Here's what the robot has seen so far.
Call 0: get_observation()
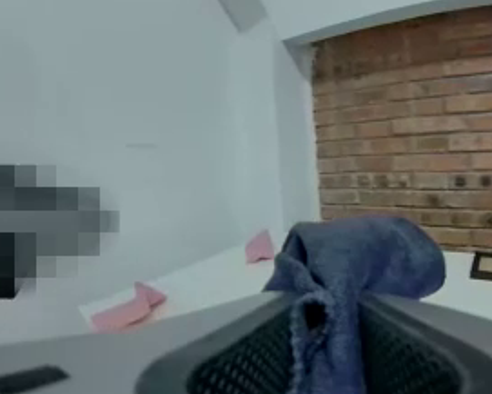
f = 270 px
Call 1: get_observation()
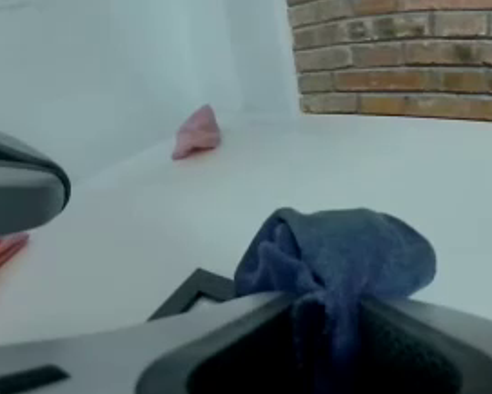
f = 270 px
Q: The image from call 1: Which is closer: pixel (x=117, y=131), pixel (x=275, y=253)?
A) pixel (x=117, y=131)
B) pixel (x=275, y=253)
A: B
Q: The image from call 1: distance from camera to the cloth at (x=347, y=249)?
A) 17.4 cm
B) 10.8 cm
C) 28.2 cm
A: B
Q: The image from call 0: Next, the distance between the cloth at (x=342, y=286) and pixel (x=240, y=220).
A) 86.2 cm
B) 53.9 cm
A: A
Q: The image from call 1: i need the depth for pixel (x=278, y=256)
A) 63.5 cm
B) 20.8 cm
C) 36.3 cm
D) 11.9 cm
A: D
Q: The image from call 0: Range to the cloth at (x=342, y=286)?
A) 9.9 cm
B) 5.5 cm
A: A
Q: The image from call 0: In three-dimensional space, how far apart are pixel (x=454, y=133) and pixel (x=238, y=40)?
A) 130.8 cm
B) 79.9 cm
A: B
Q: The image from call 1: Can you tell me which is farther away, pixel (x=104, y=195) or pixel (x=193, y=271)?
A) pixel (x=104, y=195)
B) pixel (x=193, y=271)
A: A
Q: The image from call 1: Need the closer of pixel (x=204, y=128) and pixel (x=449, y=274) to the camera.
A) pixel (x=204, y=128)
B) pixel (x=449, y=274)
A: B
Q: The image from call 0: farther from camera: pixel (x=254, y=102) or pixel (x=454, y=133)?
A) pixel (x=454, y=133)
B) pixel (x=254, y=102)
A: B
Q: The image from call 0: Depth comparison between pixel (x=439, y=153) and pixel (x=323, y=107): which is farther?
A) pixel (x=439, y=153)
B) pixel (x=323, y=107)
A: B
